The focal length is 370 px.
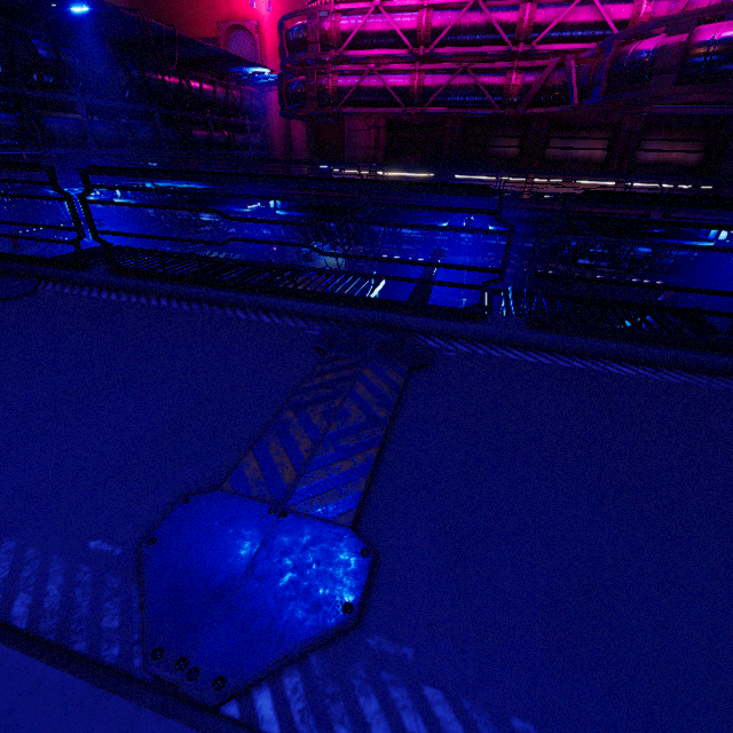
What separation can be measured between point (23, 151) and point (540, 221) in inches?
853

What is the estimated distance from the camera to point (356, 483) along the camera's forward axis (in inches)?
81.6

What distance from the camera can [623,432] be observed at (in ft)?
8.44

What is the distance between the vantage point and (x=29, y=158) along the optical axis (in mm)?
17688

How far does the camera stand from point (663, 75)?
12.5m

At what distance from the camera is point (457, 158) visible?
24.0 metres

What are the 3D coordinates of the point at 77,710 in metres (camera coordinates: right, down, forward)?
(-0.89, 1.06, 1.12)

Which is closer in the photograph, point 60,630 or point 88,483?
point 60,630

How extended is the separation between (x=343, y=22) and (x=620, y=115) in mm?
16421

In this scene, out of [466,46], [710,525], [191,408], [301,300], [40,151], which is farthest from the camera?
[466,46]

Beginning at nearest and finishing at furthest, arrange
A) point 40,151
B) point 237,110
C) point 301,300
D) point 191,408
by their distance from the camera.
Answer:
point 191,408, point 301,300, point 40,151, point 237,110

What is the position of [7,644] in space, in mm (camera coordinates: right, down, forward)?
(-1248, 965, 1273)

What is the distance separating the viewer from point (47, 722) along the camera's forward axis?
3.61 feet

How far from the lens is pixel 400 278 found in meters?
3.91

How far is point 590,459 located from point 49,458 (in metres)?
3.33

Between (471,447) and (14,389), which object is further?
(14,389)

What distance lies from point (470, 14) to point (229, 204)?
1590 cm

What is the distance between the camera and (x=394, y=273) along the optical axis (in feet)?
96.2

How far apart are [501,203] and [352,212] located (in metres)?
11.7

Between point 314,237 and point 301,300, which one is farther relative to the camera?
point 314,237

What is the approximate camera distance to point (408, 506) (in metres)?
1.98

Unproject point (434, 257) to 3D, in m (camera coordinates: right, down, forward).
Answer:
(1.13, -1.81, 6.07)

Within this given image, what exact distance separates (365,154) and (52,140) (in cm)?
1746
